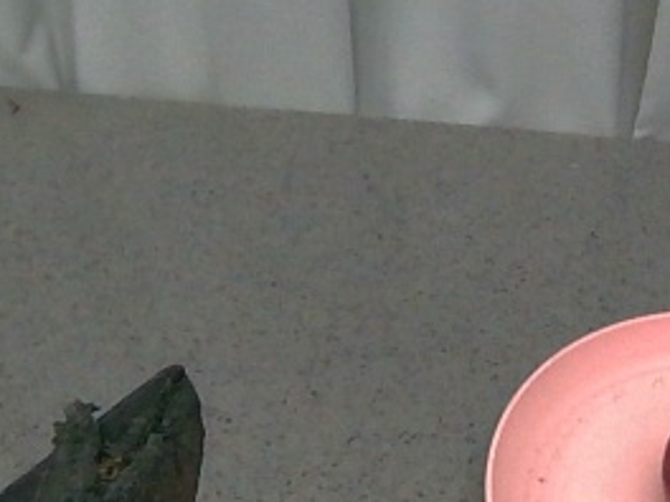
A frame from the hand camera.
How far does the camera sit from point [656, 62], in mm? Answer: 652 mm
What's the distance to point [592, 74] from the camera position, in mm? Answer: 678 mm
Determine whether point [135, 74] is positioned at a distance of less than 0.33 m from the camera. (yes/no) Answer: no
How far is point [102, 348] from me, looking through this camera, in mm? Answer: 554 mm
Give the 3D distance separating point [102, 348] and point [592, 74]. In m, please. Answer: 0.362 m
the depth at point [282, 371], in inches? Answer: 20.7 in
